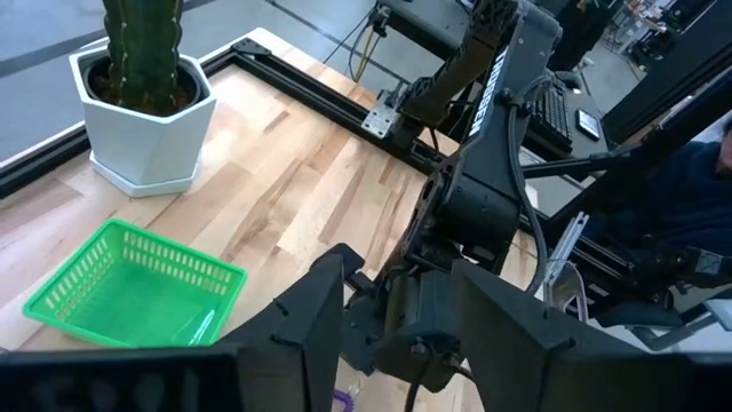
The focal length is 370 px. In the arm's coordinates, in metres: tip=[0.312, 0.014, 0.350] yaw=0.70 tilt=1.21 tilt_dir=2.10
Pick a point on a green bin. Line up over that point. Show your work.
Green bin: at (141, 292)
Spot straight below the gripper: below the image
Offset right in the image ≈ -0.129 m
Offset up in the image ≈ 0.164 m
Image right, in the arm's axes = (cos(yaw), sin(yaw)) = (cos(0.70), sin(0.70)) = (0.765, 0.644)
Image up, in the arm's axes = (-sin(yaw), cos(yaw)) = (-0.644, 0.765)
Move = offset right * image right + offset up * image up = -0.129 * (0.765, 0.644) + 0.164 * (-0.644, 0.765) = (-0.204, 0.042) m
Target = tip + move = (0.312, 0.014) + (-0.204, 0.042) = (0.108, 0.056) m
Length of the move = sqrt((-0.204)^2 + 0.042^2) = 0.208 m
Lined up before the move (within 0.02 m)? 0.208 >= 0.02, so no
